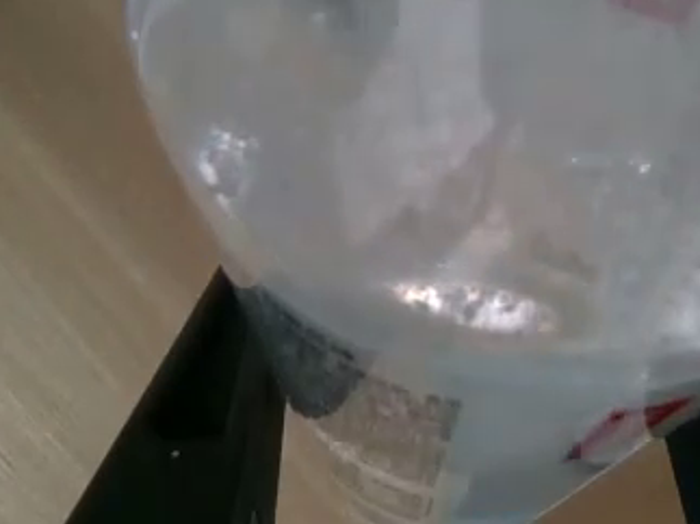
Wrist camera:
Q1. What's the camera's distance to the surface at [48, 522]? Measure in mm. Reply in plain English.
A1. The surface at [48, 522] appears at a camera distance of 374 millimeters.

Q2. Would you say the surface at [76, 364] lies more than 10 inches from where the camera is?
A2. yes

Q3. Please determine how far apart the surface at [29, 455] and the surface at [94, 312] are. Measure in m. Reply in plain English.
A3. The distance from the surface at [29, 455] to the surface at [94, 312] is 0.08 meters.

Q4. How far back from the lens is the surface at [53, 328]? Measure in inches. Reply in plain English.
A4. Looking through the camera, the surface at [53, 328] is about 16 inches away.

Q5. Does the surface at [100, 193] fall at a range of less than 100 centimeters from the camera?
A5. yes

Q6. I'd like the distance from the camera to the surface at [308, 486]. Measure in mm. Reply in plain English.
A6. The surface at [308, 486] is at a depth of 481 millimeters.

